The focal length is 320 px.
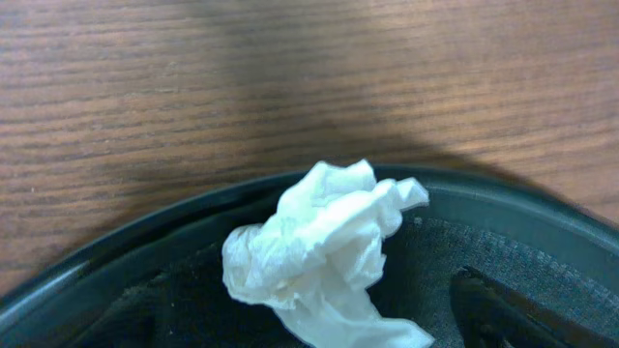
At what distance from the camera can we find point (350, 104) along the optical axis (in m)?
0.14

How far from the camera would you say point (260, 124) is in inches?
5.21

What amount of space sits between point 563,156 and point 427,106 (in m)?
0.07

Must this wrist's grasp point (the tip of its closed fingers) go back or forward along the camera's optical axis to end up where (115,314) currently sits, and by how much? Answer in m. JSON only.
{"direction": "back", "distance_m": 0.027}

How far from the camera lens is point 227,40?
13.9cm

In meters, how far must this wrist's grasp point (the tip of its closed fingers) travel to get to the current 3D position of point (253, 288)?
0.02

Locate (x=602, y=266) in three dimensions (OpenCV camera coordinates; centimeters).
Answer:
(11.3, 3.6, 12.1)

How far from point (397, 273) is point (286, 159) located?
6.3 centimetres

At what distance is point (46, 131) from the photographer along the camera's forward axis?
12.2 cm

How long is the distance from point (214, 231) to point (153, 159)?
0.04 meters

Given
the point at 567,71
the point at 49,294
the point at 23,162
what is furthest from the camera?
the point at 567,71

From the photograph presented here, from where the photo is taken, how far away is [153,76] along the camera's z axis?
0.13 meters

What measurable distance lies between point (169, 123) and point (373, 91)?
0.291 ft

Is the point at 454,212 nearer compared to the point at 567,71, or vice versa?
the point at 454,212

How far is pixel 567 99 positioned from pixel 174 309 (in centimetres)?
19.8

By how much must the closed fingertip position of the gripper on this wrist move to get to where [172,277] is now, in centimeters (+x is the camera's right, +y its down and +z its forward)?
(-4.8, 0.2, 1.4)

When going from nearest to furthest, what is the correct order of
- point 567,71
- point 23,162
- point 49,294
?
point 49,294 → point 23,162 → point 567,71

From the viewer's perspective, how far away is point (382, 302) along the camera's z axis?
11.7cm

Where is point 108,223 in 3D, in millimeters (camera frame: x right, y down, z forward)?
(-76, 18, 116)

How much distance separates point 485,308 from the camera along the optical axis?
76 millimetres

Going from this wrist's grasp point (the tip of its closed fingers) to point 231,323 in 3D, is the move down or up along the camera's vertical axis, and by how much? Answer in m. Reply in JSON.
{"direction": "down", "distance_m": 0.019}

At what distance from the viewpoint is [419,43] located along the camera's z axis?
15.1 centimetres

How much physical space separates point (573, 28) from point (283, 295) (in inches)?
7.75

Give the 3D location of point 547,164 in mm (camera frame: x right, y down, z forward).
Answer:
(109, -5, 143)

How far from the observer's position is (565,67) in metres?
0.16

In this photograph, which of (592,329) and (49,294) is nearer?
(49,294)
